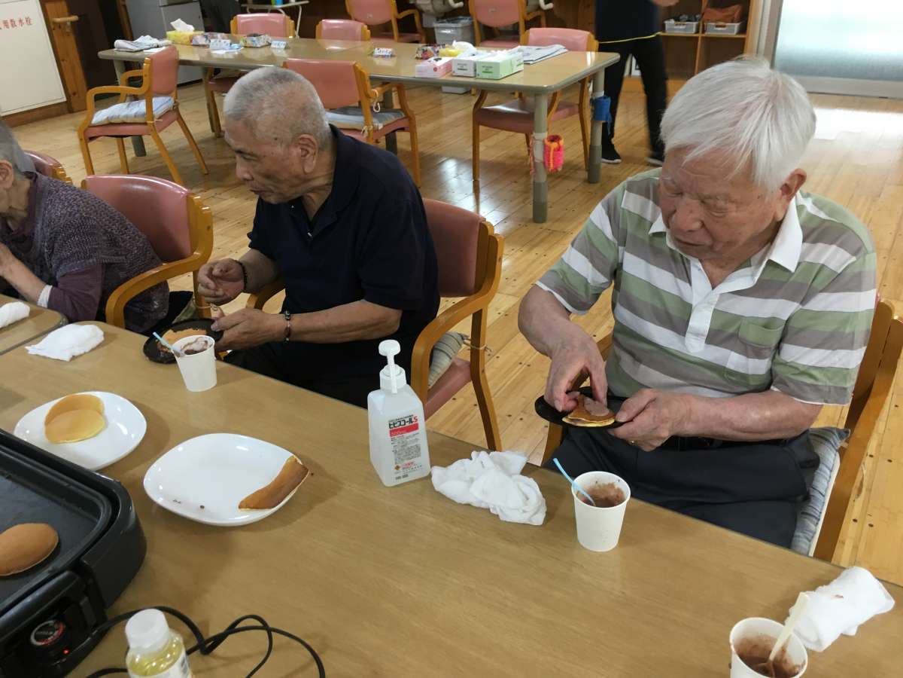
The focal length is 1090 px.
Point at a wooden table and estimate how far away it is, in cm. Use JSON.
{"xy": [405, 71], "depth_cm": 396.1}
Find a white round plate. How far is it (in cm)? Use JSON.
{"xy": [215, 478], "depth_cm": 141.4}
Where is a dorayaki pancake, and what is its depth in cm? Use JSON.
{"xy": [277, 487], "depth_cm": 136.5}
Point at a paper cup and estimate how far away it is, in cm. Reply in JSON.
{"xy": [597, 516], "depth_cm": 125.9}
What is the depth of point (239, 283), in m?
2.058
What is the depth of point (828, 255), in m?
1.483
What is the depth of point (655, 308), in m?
1.634
